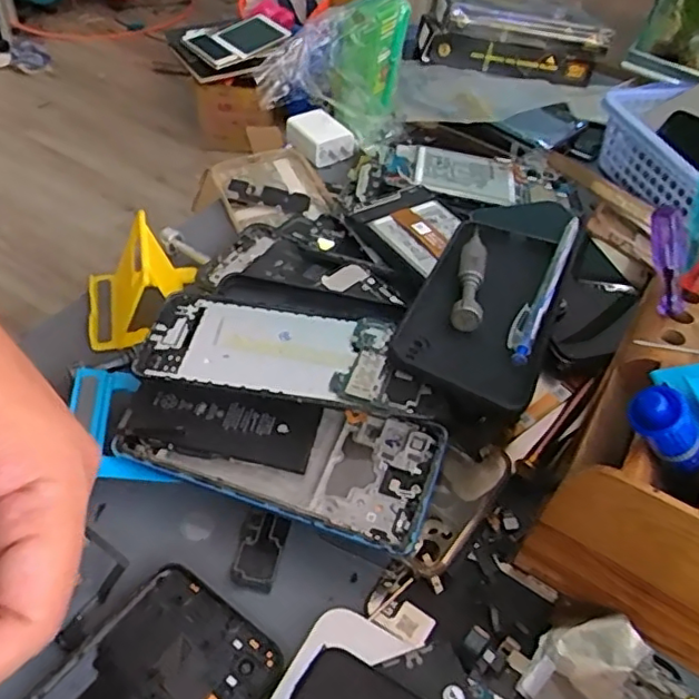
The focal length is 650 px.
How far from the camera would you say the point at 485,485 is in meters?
0.359

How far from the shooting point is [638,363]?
1.015 feet

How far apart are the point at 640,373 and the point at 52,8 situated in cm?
269.3

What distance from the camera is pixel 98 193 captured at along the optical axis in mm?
1752

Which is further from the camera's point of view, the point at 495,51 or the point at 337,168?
the point at 495,51

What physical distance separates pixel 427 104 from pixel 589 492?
0.464m

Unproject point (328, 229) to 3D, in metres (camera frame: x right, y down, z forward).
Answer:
(-0.015, -0.088, 0.481)

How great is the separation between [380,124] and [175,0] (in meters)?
2.412

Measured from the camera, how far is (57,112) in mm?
2012

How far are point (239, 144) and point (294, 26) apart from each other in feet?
1.457

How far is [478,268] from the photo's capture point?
39.9 centimetres

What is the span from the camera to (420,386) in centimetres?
34.6

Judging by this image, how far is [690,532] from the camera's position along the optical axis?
25.3 centimetres

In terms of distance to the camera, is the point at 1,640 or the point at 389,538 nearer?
the point at 1,640

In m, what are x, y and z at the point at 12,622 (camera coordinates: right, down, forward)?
(-0.096, 0.078, 0.187)

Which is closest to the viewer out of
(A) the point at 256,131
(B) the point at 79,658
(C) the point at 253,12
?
(B) the point at 79,658

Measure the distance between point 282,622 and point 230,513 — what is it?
0.208 feet

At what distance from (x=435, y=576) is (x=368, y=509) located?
0.045 metres

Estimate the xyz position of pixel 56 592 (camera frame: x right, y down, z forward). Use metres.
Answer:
(-0.087, 0.072, 0.194)

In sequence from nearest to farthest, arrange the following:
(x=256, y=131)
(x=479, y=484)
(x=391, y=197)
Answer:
(x=479, y=484) → (x=391, y=197) → (x=256, y=131)

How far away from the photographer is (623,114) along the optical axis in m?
0.552

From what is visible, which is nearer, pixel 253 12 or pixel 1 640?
pixel 1 640

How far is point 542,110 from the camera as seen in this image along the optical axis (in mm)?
630
